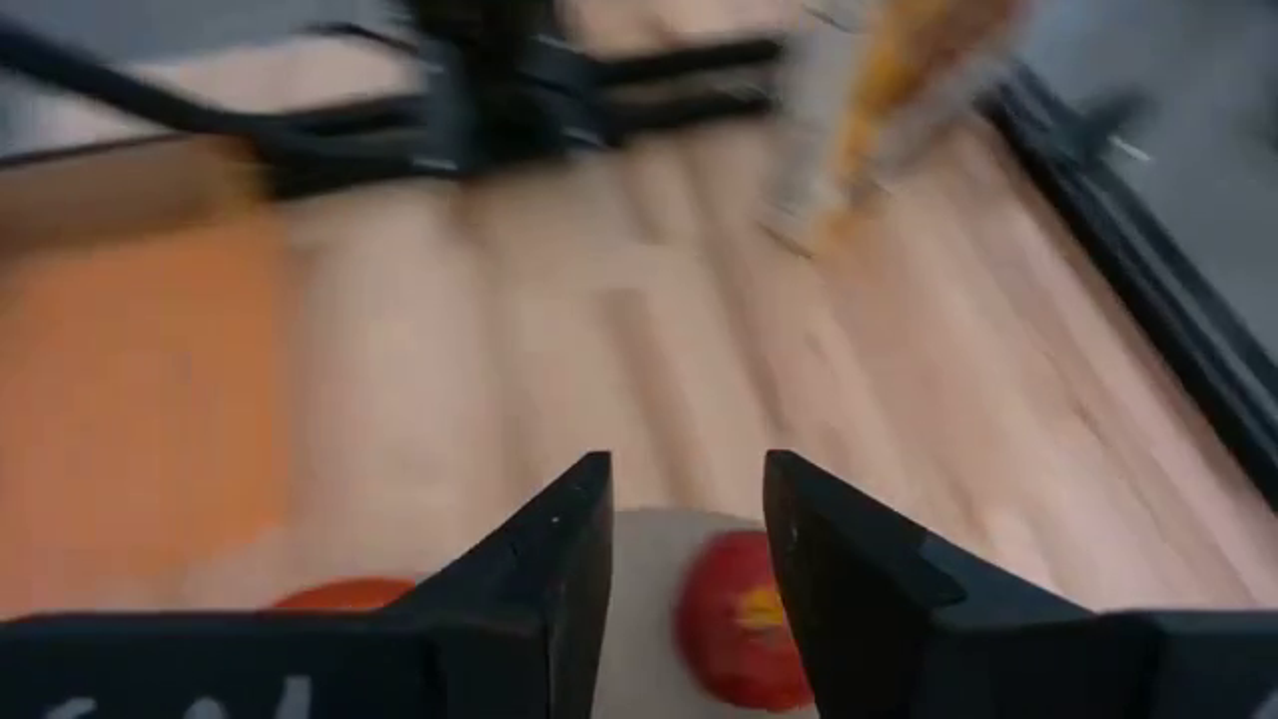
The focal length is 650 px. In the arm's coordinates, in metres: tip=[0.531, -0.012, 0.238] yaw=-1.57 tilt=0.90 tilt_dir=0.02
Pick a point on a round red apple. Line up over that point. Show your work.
Round red apple: pixel (729, 620)
Going straight down, the gripper lands at: (671, 639)
Gap right in the picture ≈ 0.022 m
Gap up in the picture ≈ 0.004 m
Picture right, in the arm's axes = (cos(yaw), sin(yaw)) = (cos(-1.57), sin(-1.57)) = (0.001, -1.000)
Picture up, in the arm's axes = (-sin(yaw), cos(yaw)) = (1.000, 0.001)
Move = gap right × picture right + gap up × picture up = 0.022 × (0.001, -1.000) + 0.004 × (1.000, 0.001) = (0.004, -0.022) m
Target = tip + move = (0.531, -0.012) + (0.004, -0.022) = (0.535, -0.034) m
Length of the move = √(0.004² + (-0.022)²) = 0.022 m
Lined up before the move (within 0.02 m)? 0.022 ≥ 0.02, so no
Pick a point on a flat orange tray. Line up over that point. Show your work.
Flat orange tray: pixel (120, 400)
Going straight down, the gripper lands at: (671, 639)
Gap right in the picture ≈ -0.325 m
Gap up in the picture ≈ 0.139 m
Picture right, in the arm's axes = (cos(yaw), sin(yaw)) = (cos(-1.57), sin(-1.57)) = (0.001, -1.000)
Picture up, in the arm's axes = (-sin(yaw), cos(yaw)) = (1.000, 0.001)
Move = gap right × picture right + gap up × picture up = -0.325 × (0.001, -1.000) + 0.139 × (1.000, 0.001) = (0.139, 0.325) m
Target = tip + move = (0.531, -0.012) + (0.139, 0.325) = (0.670, 0.313) m
Length of the move = √(0.139² + 0.325²) = 0.353 m
Lined up before the move (within 0.02 m)? 0.353 ≥ 0.02, so no
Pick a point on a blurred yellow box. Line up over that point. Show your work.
Blurred yellow box: pixel (901, 90)
Going straight down, the gripper lands at: (671, 639)
Gap right in the picture ≈ 0.140 m
Gap up in the picture ≈ 0.287 m
Picture right, in the arm's axes = (cos(yaw), sin(yaw)) = (cos(-1.57), sin(-1.57)) = (0.001, -1.000)
Picture up, in the arm's axes = (-sin(yaw), cos(yaw)) = (1.000, 0.001)
Move = gap right × picture right + gap up × picture up = 0.140 × (0.001, -1.000) + 0.287 × (1.000, 0.001) = (0.287, -0.140) m
Target = tip + move = (0.531, -0.012) + (0.287, -0.140) = (0.818, -0.152) m
Length of the move = √(0.287² + (-0.140)²) = 0.319 m
Lined up before the move (within 0.02 m)? 0.319 ≥ 0.02, so no
